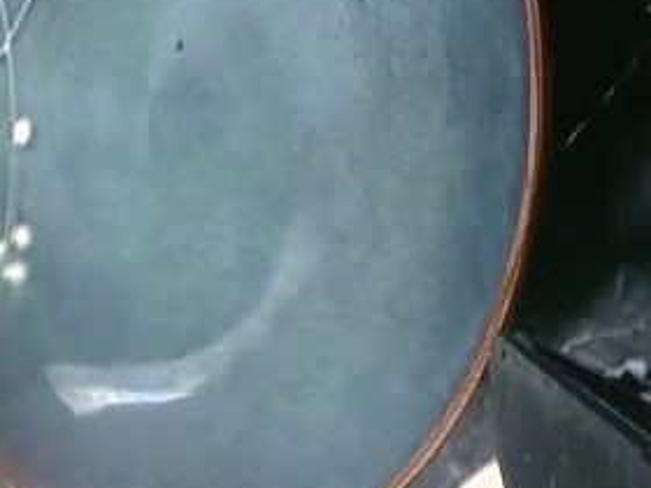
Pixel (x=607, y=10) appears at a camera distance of 156 mm.
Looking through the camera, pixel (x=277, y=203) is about 196 mm away.
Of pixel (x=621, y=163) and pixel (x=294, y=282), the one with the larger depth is pixel (x=294, y=282).
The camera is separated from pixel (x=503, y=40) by 152 mm.
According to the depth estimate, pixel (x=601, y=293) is 172 mm from the camera.
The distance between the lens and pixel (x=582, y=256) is 173 mm.
